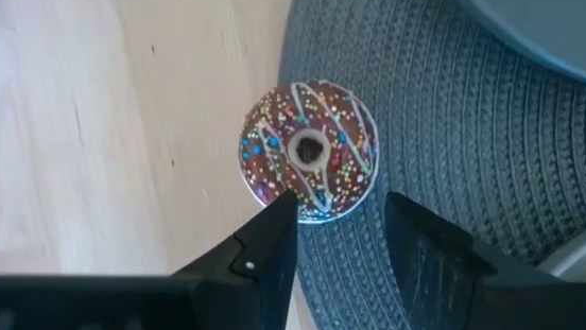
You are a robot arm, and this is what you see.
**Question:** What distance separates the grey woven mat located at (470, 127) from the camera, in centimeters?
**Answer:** 12.1 cm

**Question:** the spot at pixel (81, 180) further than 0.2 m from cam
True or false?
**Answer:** False

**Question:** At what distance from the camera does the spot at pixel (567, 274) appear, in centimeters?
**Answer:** 9.7 cm

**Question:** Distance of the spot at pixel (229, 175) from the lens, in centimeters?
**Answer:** 13.4 cm

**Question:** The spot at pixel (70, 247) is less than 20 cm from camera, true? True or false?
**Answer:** True

